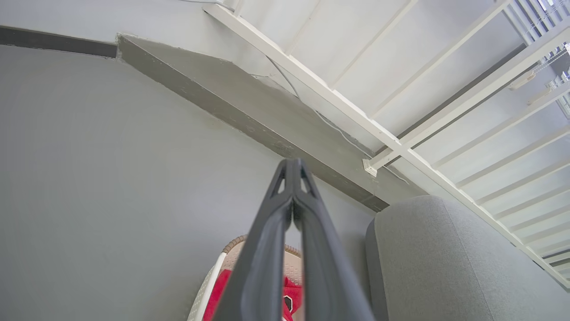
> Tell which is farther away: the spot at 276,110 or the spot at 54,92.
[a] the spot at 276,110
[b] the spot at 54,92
a
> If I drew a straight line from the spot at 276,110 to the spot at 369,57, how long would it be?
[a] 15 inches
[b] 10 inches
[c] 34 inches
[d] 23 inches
a
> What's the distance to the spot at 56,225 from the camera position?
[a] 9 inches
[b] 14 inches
b
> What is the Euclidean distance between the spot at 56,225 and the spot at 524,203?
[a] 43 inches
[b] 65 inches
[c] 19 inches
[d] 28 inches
b
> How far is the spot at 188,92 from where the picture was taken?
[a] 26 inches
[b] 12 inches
a
